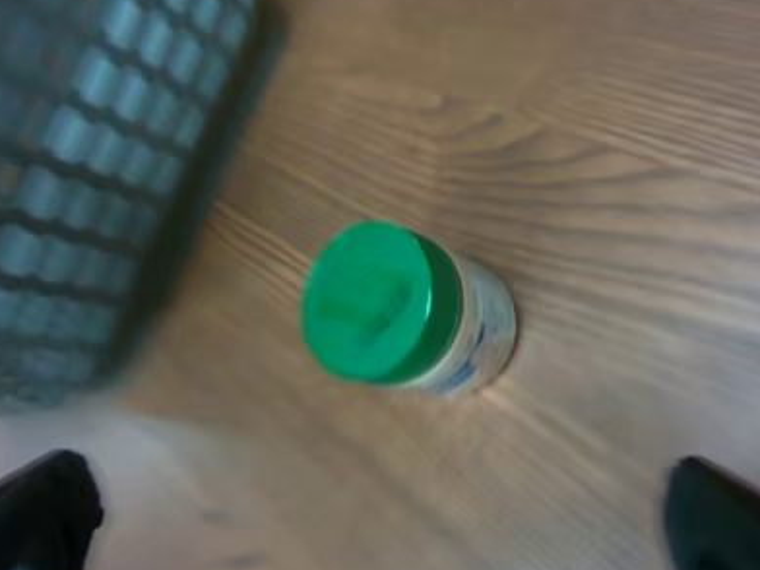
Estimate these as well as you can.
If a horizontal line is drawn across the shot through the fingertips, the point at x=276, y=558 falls below it.
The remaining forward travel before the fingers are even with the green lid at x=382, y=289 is 0.150 m.
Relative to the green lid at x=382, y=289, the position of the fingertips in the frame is lower.
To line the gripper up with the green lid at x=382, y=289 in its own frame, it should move 0.002 m left and 0.045 m down.
